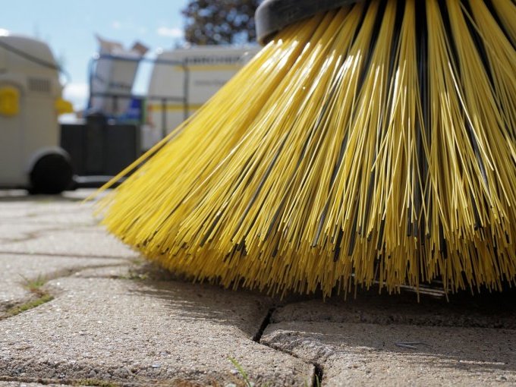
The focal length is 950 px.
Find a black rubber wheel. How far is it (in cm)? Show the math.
Pixel: (51, 174)
Edges: (29, 190), (69, 160)
Apparent span = sqrt((69 - 29)^2 + (190 - 160)^2) = 50 px
Actual span ≈ 25.0 cm
Depth = focal length * actual span / apparent span = 950 * 25.0 / 50 = 475.0 cm
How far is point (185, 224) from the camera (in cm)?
266.5
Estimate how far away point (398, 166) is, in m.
2.588
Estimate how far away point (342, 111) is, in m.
2.660
